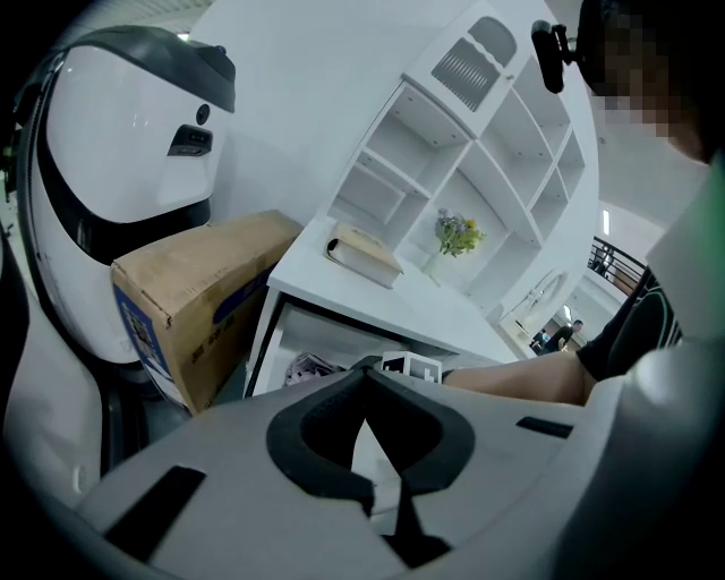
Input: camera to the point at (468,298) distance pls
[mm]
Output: 1006 millimeters.
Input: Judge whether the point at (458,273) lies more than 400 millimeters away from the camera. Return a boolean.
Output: True
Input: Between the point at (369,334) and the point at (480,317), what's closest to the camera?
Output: The point at (369,334).
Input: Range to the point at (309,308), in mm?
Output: 375 millimeters.
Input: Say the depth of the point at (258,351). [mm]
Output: 298 millimeters.
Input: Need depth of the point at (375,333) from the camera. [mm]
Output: 429 millimeters.
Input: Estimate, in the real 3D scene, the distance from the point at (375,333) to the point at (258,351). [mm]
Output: 272 millimeters.
